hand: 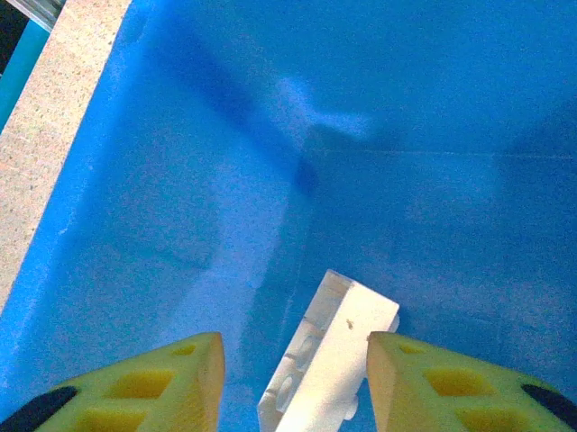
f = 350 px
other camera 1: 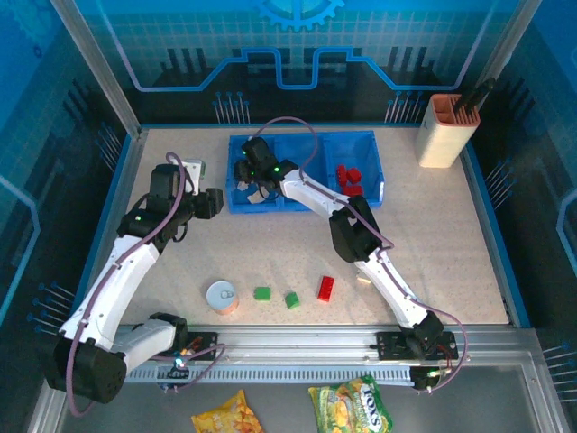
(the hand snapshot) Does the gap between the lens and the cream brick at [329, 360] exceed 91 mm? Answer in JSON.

{"estimate": true}

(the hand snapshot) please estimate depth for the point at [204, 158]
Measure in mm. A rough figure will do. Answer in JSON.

{"estimate_mm": 106}

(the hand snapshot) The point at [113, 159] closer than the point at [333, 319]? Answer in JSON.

{"estimate": true}

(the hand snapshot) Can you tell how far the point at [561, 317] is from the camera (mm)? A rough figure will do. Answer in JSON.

{"estimate_mm": 120}

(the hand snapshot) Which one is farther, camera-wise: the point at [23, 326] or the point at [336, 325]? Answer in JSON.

{"estimate": "point at [336, 325]"}

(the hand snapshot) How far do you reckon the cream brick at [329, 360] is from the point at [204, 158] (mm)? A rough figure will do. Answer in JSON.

{"estimate_mm": 75}

